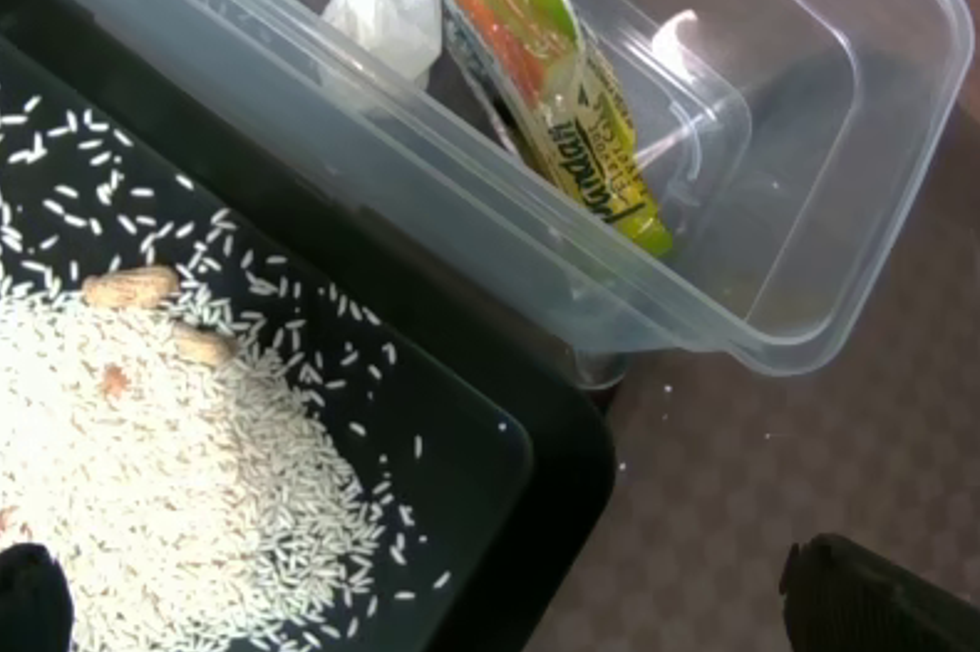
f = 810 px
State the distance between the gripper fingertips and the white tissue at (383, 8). The gap is 0.200 meters.
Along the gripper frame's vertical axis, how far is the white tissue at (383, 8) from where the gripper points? Shift 0.043 meters up.
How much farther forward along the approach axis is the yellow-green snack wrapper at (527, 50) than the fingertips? 0.215 meters along the approach axis.
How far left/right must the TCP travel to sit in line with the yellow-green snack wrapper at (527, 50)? 0.038 meters right, approximately.
